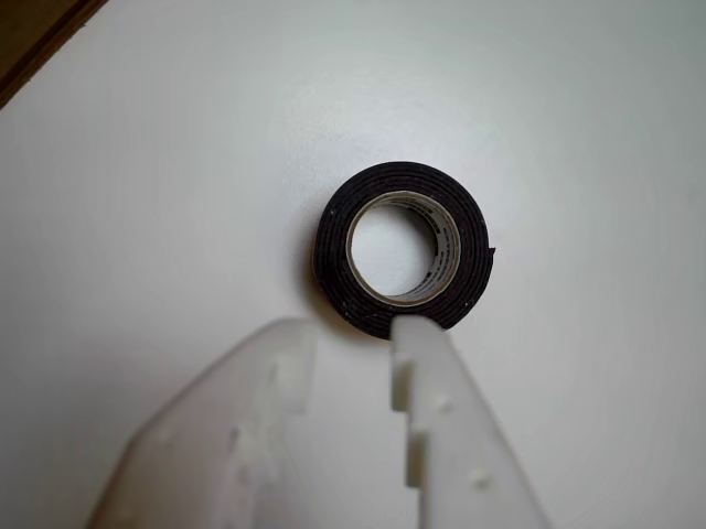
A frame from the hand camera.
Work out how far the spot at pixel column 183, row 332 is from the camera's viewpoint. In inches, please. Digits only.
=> 7.4
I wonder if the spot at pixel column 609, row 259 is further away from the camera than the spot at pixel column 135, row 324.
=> Yes.
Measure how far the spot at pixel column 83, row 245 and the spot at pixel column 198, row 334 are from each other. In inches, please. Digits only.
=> 3.9
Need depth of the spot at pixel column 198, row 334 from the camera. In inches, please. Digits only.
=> 7.4
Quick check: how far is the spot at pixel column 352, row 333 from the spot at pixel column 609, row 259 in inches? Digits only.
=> 8.4
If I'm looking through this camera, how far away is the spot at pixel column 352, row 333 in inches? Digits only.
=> 7.8
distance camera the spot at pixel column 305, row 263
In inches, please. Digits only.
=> 7.7
